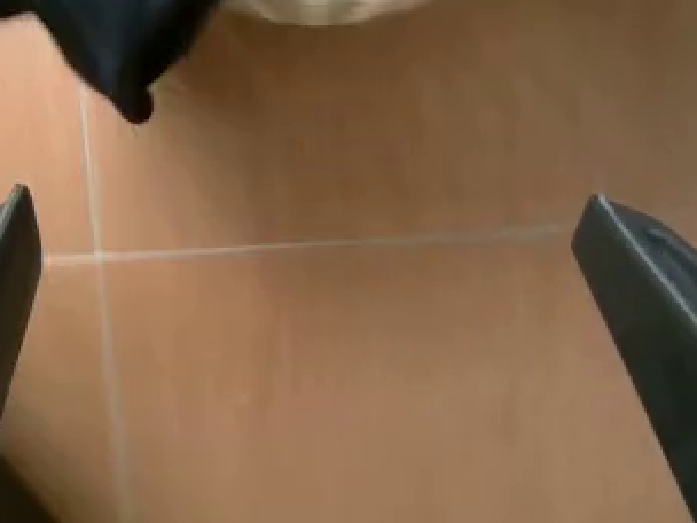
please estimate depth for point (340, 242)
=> 69.2cm.
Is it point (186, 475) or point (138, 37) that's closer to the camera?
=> Point (138, 37).
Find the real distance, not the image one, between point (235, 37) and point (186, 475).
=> 42.0cm.
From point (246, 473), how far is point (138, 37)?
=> 50.4cm.
